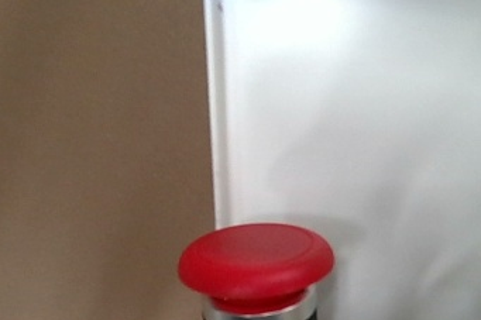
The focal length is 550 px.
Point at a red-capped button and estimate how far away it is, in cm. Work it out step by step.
Location: (256, 268)
Edges: (178, 268), (332, 268)
Apparent size = 332 - 178 = 154 px
True size: about 4.1 cm
Distance from the camera = focal length * true size / apparent size = 550 * 4.1 / 154 = 14.6 cm
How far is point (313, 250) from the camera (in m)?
0.148
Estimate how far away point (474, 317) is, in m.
0.176
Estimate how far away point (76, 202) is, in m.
0.331
